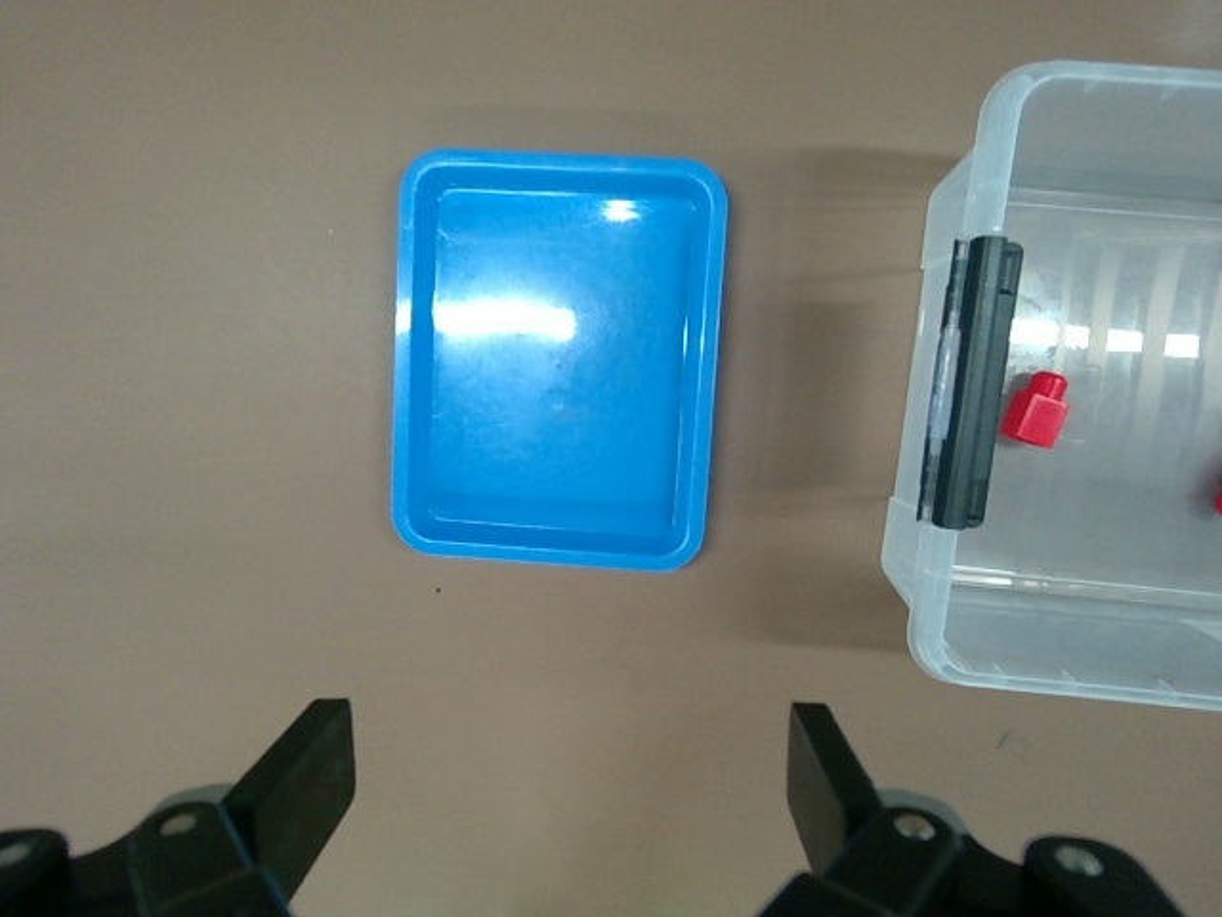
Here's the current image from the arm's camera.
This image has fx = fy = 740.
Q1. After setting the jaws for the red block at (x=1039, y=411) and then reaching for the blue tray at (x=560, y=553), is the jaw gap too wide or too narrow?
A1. too narrow

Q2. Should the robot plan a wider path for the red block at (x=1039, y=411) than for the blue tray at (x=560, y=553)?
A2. no

